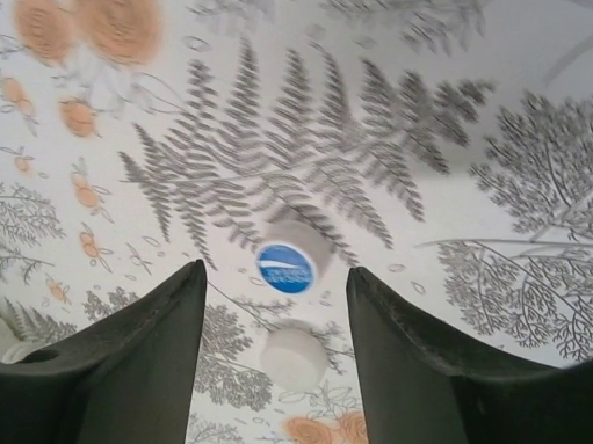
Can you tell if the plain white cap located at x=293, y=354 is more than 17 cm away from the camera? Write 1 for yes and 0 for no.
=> 1
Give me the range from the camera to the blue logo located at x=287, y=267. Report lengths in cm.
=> 18.6 cm
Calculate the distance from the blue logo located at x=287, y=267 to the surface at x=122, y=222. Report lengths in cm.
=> 9.8 cm
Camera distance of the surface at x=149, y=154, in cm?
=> 20.1 cm
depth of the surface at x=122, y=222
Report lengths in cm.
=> 23.1 cm
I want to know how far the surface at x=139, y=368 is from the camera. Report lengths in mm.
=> 80 mm
